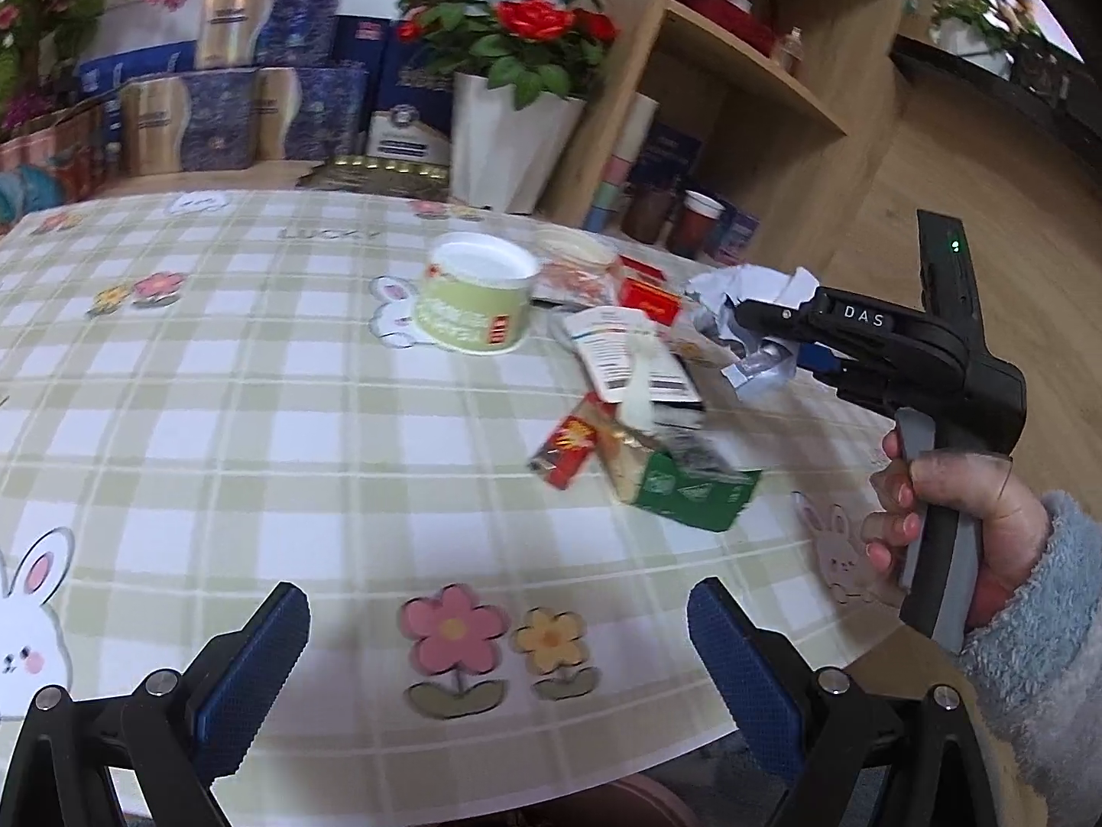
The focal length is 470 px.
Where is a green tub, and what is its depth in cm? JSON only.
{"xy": [476, 293], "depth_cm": 27.4}
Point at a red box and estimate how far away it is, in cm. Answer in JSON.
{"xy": [644, 293], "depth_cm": 40.3}
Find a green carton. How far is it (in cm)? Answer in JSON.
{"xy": [690, 488], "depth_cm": 22.1}
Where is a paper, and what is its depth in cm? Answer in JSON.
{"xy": [751, 285], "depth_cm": 25.0}
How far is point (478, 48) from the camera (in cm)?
38.3
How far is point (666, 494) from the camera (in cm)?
22.9
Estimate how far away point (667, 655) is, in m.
0.19
